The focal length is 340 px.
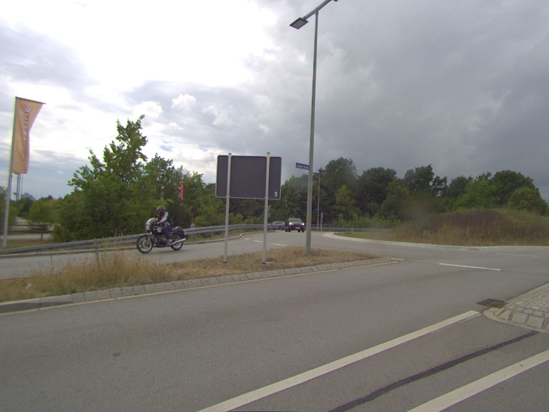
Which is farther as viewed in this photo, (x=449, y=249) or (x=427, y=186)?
(x=427, y=186)

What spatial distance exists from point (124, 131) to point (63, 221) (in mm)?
9003

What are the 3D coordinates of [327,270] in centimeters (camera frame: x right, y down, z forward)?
(129, 150, 826)

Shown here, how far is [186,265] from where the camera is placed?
805 cm

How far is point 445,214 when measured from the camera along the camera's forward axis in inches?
1126

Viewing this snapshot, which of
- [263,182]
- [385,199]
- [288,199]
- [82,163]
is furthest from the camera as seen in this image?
[288,199]

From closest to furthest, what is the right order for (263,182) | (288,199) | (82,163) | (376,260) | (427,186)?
(263,182)
(376,260)
(82,163)
(288,199)
(427,186)

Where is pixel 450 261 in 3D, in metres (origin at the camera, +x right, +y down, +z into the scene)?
(5.30, 1.60, 10.40)

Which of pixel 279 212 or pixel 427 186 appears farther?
pixel 427 186

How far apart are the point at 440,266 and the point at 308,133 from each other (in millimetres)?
5455

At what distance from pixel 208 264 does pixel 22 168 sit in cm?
1554

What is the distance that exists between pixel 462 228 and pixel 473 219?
242 centimetres

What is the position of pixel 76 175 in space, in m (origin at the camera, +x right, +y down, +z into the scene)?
(-13.95, -2.02, 23.25)

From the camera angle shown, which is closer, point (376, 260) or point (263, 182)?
point (263, 182)

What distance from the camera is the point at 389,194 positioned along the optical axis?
59024 millimetres

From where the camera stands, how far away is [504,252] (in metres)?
13.3

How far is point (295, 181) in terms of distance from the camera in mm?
70066

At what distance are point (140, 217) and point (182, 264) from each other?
948 inches

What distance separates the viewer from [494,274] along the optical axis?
829 centimetres

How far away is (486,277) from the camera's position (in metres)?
7.72

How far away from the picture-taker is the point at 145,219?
103 ft

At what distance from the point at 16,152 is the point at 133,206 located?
9.82 metres

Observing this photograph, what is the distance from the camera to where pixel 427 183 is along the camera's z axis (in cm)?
7509
